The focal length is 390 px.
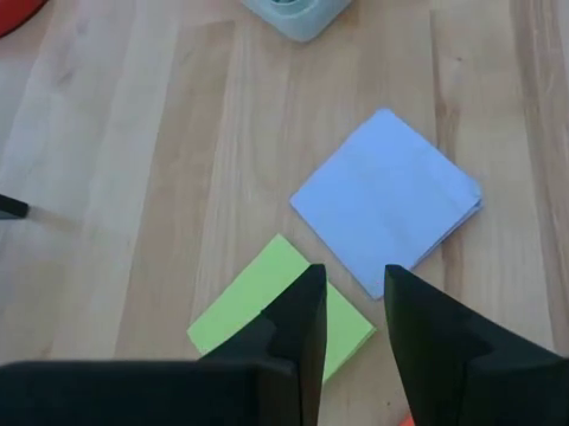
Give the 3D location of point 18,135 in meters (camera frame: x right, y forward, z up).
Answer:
(-0.209, 0.324, 0.061)

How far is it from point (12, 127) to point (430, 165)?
327 mm

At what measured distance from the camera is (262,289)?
205 mm

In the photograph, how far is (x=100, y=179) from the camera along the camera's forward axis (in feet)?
0.921

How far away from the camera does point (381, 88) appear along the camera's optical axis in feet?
0.760

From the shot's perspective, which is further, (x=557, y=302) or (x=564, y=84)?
(x=564, y=84)

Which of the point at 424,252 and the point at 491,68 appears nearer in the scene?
the point at 424,252

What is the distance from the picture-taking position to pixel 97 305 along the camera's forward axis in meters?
0.246

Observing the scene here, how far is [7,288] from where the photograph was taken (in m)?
0.274

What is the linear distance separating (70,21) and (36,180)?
152mm

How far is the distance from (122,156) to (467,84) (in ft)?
0.760

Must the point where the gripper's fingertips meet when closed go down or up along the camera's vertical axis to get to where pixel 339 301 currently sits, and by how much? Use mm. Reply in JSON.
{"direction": "down", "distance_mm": 22}

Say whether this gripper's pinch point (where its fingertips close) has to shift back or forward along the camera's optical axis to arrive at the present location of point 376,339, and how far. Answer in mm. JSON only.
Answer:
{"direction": "forward", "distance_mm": 78}

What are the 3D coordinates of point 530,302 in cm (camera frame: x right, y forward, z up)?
(11.5, 16.8, -4.2)

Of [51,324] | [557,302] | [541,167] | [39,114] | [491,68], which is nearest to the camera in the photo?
[557,302]

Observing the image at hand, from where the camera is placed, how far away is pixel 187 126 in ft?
0.889

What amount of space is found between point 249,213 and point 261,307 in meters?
0.059

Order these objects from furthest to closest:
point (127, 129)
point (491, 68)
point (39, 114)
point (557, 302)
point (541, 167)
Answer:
point (39, 114)
point (127, 129)
point (491, 68)
point (541, 167)
point (557, 302)

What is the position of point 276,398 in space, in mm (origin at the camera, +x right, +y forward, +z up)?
(-1, 47, -23)

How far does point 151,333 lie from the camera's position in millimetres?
228

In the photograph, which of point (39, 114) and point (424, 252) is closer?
point (424, 252)

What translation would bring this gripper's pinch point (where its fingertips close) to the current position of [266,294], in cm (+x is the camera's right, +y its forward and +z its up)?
(-3.0, 9.5, -2.2)

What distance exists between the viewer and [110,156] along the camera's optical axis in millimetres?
284

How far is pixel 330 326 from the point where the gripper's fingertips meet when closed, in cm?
7.9

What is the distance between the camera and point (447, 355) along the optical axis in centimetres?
6.2

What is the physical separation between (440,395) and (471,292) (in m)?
0.129

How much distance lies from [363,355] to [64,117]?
0.284 meters
